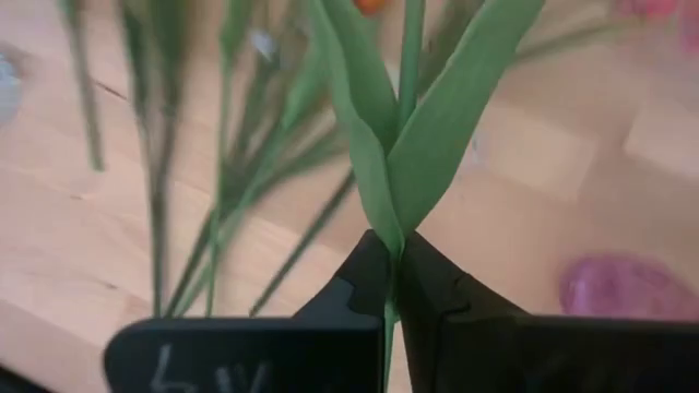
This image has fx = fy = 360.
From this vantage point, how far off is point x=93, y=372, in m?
Roughly 0.269 m from the viewpoint.
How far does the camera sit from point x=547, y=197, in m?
Roughly 0.246 m from the viewpoint.
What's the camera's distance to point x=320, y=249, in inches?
Point x=320, y=249 sits about 10.2 in away.
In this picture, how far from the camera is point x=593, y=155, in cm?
Roughly 24.5 cm.
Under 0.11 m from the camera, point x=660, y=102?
no
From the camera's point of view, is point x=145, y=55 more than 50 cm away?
no
